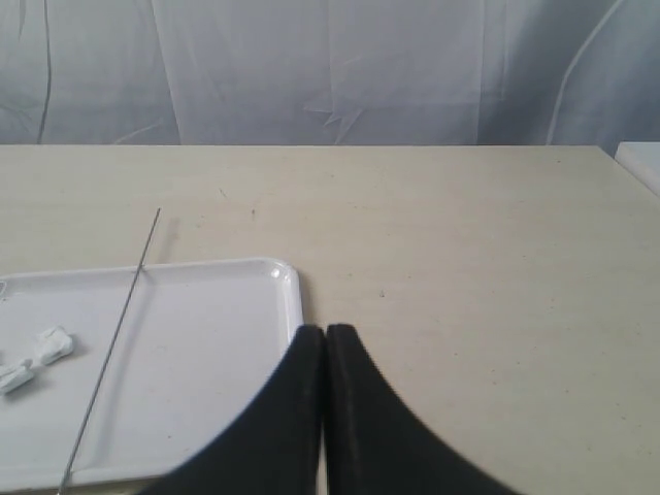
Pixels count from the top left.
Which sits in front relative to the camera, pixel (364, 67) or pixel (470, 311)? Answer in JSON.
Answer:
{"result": "pixel (470, 311)"}
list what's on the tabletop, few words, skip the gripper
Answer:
tray, thin stick, small whitish lumps
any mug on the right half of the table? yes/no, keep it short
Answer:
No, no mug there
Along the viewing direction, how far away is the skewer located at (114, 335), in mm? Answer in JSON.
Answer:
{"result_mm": 374}
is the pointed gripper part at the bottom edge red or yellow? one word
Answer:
Black
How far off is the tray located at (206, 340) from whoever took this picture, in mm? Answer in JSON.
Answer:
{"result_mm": 368}
